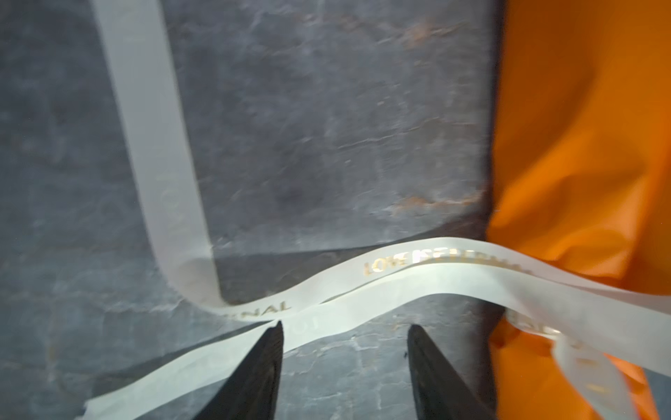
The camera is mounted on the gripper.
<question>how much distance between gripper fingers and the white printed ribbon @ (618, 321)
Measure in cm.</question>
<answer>13.9</answer>
